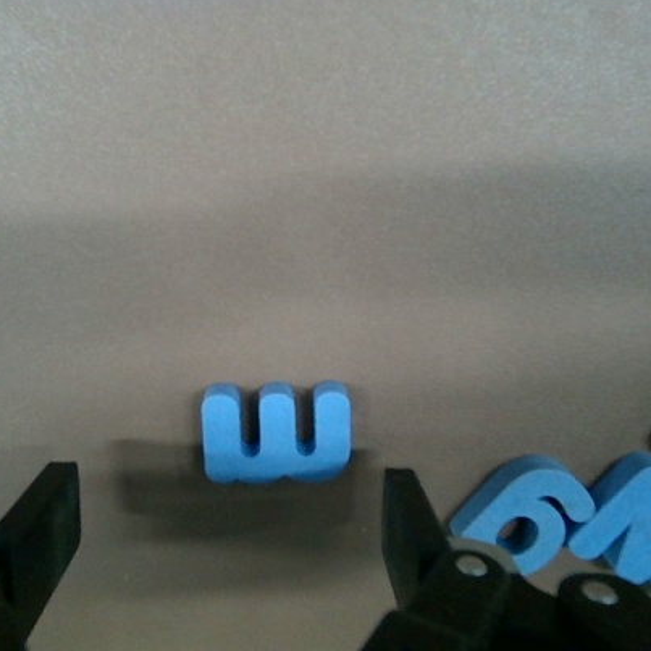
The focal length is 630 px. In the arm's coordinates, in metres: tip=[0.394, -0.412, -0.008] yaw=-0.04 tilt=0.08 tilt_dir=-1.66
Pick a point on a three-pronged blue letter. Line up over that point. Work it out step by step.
Three-pronged blue letter: at (277, 433)
Where the gripper would land: (231, 503)
Error right in the image ≈ 0.012 m
Error up in the image ≈ 0.023 m
Image right, in the arm's axes = (cos(yaw), sin(yaw)) = (cos(-0.04), sin(-0.04)) = (0.999, -0.040)
Image up, in the arm's axes = (-sin(yaw), cos(yaw)) = (0.040, 0.999)
Move = error right × image right + error up × image up = 0.012 × (0.999, -0.040) + 0.023 × (0.040, 0.999) = (0.013, 0.022) m
Target = tip + move = (0.394, -0.412) + (0.013, 0.022) = (0.407, -0.390) m
Length of the move = √(0.013² + 0.022²) = 0.026 m
Lined up already (within 0.02 m)? 0.026 ≥ 0.02, so no
